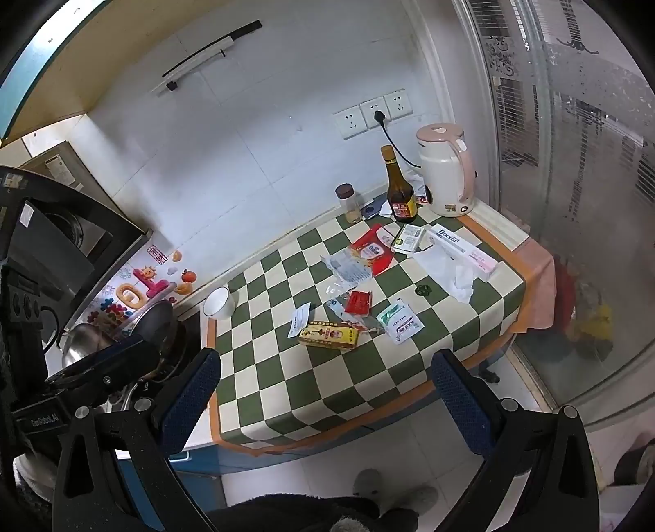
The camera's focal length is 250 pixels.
**What's the distance from my viewpoint to the red packet at (358, 303)? [inches] Roughly is fine. Number only.**
25

**What's the distance from my viewpoint to the crumpled tissue at (450, 270)? [inches] Roughly is fine. Number only.**
23

**What's the distance from my viewpoint to the white bowl at (219, 303)? [inches] Roughly is fine. Number only.**
34

**What's the distance from my viewpoint to the yellow box at (329, 336)? [inches] Roughly is fine. Number only.**
23

**What's the distance from my viewpoint to the green-and-cream checkered table at (287, 393)? [inches] Roughly is fine. Number only.**
22

**What's the distance from my viewpoint to the kettle at (446, 172)? [inches] Roughly is fine. Number only.**
22

**For the log: distance between the white-green sachet at (399, 320) and the white bowl at (219, 303)? [inches] Roughly is fine. Number only.**
25

